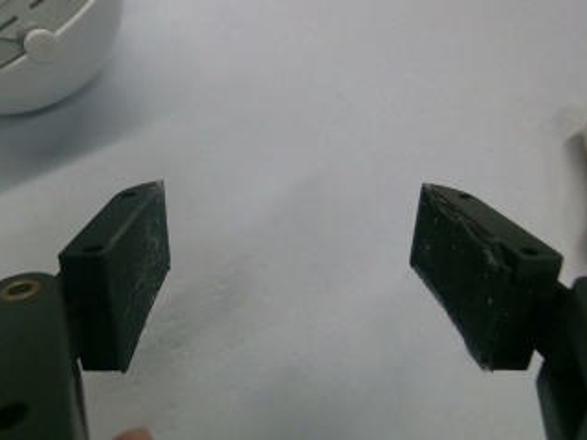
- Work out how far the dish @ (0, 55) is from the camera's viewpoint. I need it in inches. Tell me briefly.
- Maybe 4.5 inches.
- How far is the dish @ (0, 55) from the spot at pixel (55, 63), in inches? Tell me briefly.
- I get 0.6 inches.
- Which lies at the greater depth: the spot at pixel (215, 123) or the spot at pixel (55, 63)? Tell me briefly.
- It's the spot at pixel (215, 123).
